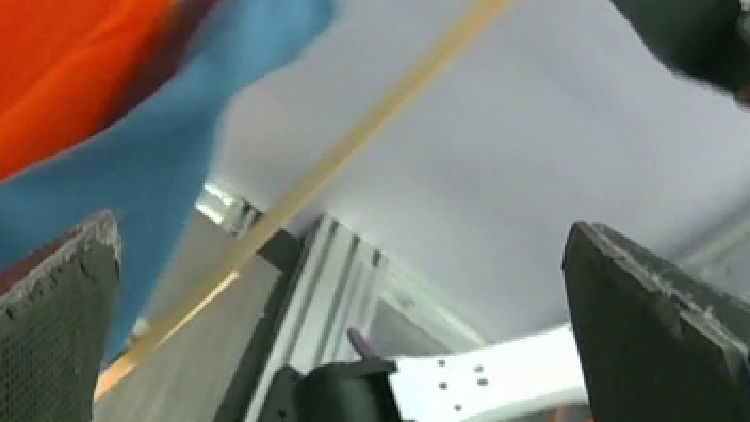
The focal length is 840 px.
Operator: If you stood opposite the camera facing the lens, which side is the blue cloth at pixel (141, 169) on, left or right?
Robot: right
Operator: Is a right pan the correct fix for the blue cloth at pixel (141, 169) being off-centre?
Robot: no
